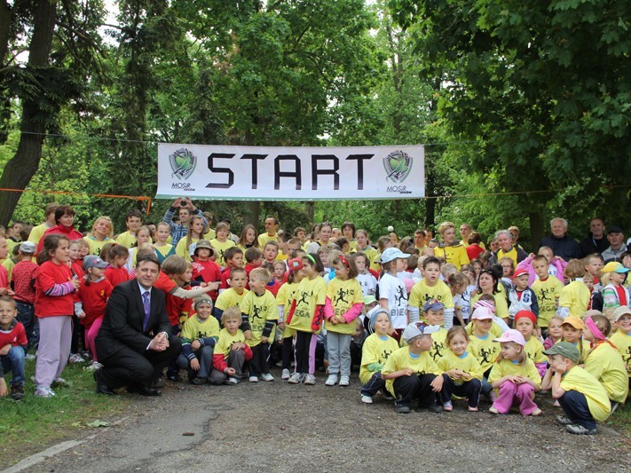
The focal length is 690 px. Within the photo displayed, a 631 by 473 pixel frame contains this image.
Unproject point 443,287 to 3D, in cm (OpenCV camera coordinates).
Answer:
(164, 65, 893)

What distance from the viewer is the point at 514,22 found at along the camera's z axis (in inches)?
430

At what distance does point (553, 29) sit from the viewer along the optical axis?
11001 mm

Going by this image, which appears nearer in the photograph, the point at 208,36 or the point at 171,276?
the point at 171,276

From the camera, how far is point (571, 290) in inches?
356

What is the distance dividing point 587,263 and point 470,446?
4.50 meters

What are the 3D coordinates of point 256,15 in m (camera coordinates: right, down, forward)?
(-2.01, -7.48, 23.52)

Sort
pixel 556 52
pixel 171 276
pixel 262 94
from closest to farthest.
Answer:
pixel 171 276 < pixel 556 52 < pixel 262 94

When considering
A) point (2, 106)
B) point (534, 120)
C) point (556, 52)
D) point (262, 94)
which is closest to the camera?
point (556, 52)

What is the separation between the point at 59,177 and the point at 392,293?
40837 millimetres

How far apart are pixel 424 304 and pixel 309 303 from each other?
1.49 m

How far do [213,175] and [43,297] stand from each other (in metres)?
6.85

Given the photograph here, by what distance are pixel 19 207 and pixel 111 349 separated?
37.6m

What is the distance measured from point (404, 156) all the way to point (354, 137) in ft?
39.7

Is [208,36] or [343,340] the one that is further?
[208,36]

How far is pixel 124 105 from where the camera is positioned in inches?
782

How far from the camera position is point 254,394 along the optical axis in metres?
8.15

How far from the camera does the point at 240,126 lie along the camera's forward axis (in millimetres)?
25443

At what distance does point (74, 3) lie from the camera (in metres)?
16.8

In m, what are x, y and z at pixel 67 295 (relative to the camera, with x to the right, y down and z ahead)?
(-2.73, 0.65, 7.68)

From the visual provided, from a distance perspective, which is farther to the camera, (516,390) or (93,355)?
(93,355)

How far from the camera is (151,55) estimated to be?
1865cm

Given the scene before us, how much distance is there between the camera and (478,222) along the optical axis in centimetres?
2288
